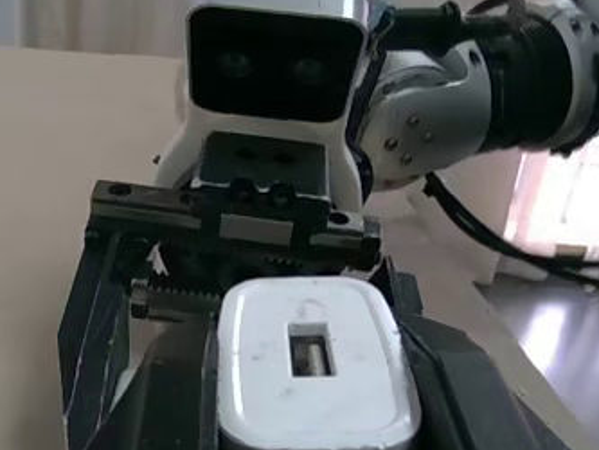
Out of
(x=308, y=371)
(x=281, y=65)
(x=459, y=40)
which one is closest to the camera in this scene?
(x=308, y=371)

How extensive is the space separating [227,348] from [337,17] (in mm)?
100

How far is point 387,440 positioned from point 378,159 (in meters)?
0.234

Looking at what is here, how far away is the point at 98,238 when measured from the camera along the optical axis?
0.581 ft

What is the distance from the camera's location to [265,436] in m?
0.071

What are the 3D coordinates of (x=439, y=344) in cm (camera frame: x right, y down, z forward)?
(1.7, 1.4, 8.5)

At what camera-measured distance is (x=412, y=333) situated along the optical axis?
8.9 centimetres

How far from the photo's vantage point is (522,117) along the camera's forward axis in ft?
1.008

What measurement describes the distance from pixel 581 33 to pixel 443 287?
0.390ft

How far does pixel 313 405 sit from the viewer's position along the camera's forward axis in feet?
0.244

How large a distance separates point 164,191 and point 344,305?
4.08 inches

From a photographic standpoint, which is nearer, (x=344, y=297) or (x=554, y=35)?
(x=344, y=297)

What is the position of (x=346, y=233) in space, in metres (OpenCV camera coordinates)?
(0.012, 0.002, 0.186)

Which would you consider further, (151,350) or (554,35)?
(554,35)

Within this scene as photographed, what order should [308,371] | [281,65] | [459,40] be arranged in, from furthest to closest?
[459,40], [281,65], [308,371]

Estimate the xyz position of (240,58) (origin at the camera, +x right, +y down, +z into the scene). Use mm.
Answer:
(-14, -39, 172)

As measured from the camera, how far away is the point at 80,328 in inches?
6.31

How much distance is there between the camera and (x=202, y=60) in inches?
6.77

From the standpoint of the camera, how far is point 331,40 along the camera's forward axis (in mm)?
167

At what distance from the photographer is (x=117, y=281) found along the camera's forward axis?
17.4 cm

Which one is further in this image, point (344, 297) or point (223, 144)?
point (223, 144)

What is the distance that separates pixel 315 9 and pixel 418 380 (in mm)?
104

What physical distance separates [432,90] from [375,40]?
99mm
